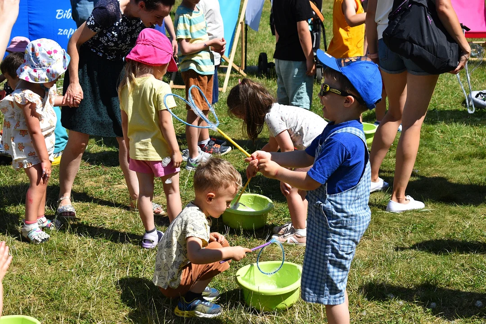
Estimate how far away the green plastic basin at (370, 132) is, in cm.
542.8
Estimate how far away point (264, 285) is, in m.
2.877
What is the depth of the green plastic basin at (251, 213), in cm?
374.2
